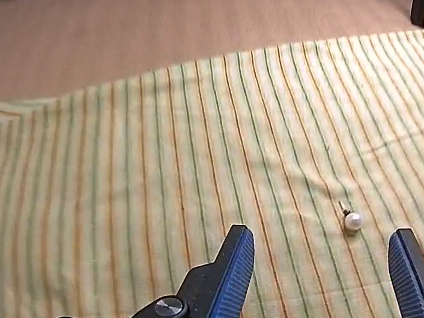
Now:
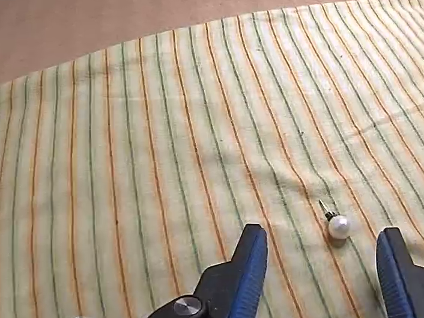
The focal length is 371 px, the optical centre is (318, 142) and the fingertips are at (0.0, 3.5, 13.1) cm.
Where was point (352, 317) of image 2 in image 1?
[359, 288]
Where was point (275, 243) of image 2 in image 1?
[305, 230]
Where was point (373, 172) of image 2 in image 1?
[382, 182]
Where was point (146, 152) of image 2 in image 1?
[204, 157]
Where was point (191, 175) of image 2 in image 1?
[241, 176]
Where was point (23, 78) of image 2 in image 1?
[94, 87]
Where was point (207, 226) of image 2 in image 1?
[254, 216]
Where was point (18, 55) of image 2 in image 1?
[80, 64]
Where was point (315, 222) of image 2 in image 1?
[335, 217]
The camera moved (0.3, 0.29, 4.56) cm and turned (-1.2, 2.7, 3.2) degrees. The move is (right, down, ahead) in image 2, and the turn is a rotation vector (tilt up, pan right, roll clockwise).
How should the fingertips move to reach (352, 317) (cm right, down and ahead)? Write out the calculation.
In image 1: (359, 288)
Lens distortion: noticeable, but triangulation still works here
Without the rotation = (359, 288) rotated by (1.2, -2.7, -3.2) degrees = (349, 276)
Disparity in y = 276 - 317 = -41 px
Pixels from centre = 276 - 142 = 134 px
Depth = (focal length * move down - pixels from centre * move ahead) / disparity = (371 * 0.29 - 134 * 4.56) / (-41) = (107.59 - 611.04) / (-41) = -503.45 / (-41) = 12.3 cm
Right of the camera ≈ 1.3 cm
Down from the camera ≈ 6.3 cm
From the fingertips = (right, down, depth) - fingertips = (1.3, 6.3, 12.3) - (0.0, 3.5, 13.1) = (1.3, 2.8, -0.8) cm
If I closed now, would that point be between the fingertips? no
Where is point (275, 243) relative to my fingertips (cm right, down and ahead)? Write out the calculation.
In image 1: (305, 230)
Lens distortion: small
Without the rotation = (305, 230) rotated by (1.2, -2.7, -3.2) degrees = (292, 223)
Disparity in y = 223 - 243 = -20 px
Pixels from centre = 223 - 142 = 81 px
Depth = (focal length * move down - pixels from centre * move ahead) / disparity = (371 * 0.29 - 81 * 4.56) / (-20) = (107.59 - 369.36) / (-20) = -261.77 / (-20) = 13.1 cm
Right of the camera = (x - centre x) * depth / focal length = (275 - 318) * 13.1 / 371 = -1.5 cm
Down from the camera = (y - centre y) * depth / focal length = (243 - 142) * 13.1 / 371 = 3.6 cm
From the fingertips = (right, down, depth) - fingertips = (-1.5, 3.6, 13.1) - (0.0, 3.5, 13.1) = (-1.5, 0.1, 0.0) cm
If I closed now, would that point be between the fingertips? yes
